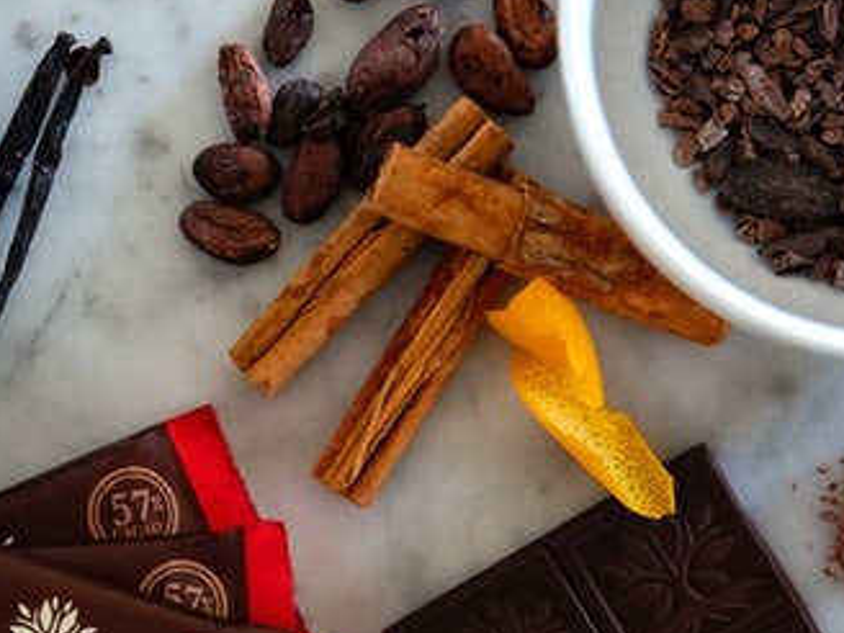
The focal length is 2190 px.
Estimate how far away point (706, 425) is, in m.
0.412
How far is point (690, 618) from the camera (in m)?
0.406
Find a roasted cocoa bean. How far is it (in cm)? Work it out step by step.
Position in the image: (780, 189)
Opposite edges: (721, 181), (837, 199)
Span in pixels = sqrt((837 - 721)^2 + (199 - 181)^2) = 117 px
True span ≈ 2.0 cm
Depth = focal length * true span / span in pixels = 2190 * 2.0 / 117 = 37.4 cm
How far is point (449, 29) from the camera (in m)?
0.411
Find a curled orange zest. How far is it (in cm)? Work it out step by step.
Position in the image: (577, 397)
Opposite edges: (513, 297), (654, 515)
Span in pixels = sqrt((654 - 513)^2 + (515 - 297)^2) = 260 px
True span ≈ 4.7 cm
Depth = focal length * true span / span in pixels = 2190 * 4.7 / 260 = 39.6 cm
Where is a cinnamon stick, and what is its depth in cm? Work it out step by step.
Position in the image: (539, 240)
Opposite edges: (382, 165), (729, 330)
Span in pixels = sqrt((729 - 382)^2 + (330 - 165)^2) = 384 px
True span ≈ 6.9 cm
Depth = focal length * true span / span in pixels = 2190 * 6.9 / 384 = 39.4 cm
